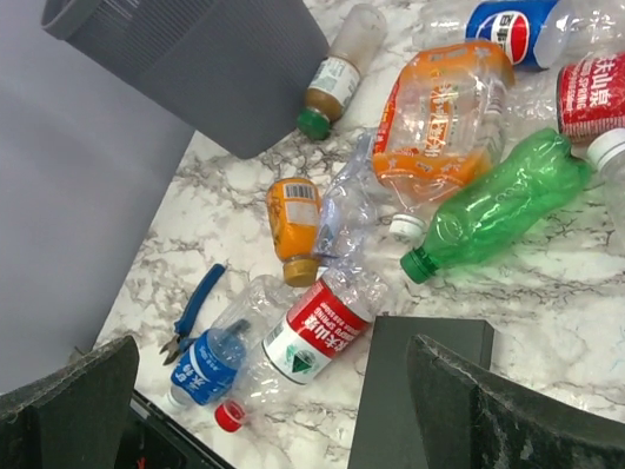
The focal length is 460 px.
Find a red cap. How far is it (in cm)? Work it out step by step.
Position in the image: (230, 415)
Edge pixels: (217, 407), (241, 424)
Apparent size = sqrt((241 - 217)^2 + (424 - 407)^2) = 29 px
Physical size ≈ 3.1 cm
Depth = focal length * physical size / apparent size = 460 * 3.1 / 29 = 49.2 cm
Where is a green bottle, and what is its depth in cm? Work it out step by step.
Position in the image: (478, 223)
Edge pixels: (470, 184), (514, 240)
Apparent size = sqrt((514 - 470)^2 + (240 - 184)^2) = 71 px
Physical size ≈ 5.7 cm
Depth = focal length * physical size / apparent size = 460 * 5.7 / 71 = 36.9 cm
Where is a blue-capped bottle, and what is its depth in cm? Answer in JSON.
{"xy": [531, 30], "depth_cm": 40.3}
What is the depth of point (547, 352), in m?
0.349
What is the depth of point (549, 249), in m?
0.376
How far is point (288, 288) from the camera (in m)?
0.529
